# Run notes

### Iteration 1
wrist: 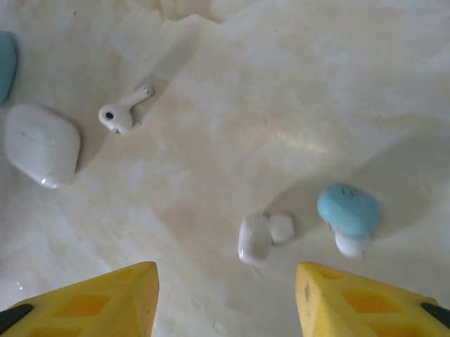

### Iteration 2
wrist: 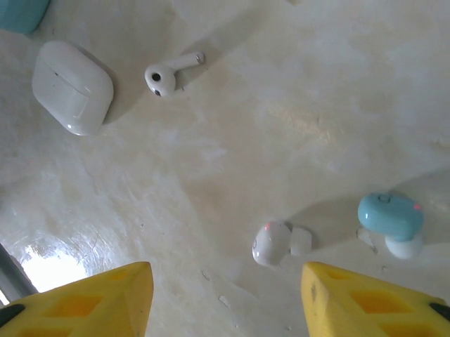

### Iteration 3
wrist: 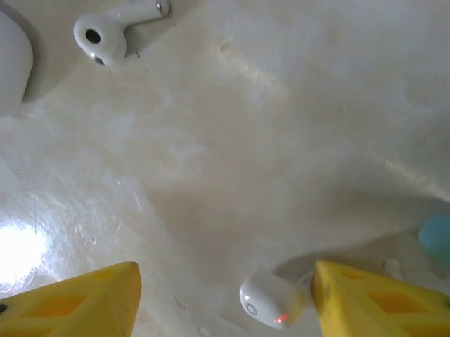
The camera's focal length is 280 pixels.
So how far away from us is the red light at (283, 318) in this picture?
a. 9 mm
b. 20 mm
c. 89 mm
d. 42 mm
c.
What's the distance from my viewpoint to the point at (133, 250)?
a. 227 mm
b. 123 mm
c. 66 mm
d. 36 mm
b.
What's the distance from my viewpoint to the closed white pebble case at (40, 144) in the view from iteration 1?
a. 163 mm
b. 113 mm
a.
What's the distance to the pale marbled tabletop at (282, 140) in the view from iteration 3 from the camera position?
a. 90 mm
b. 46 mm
a.
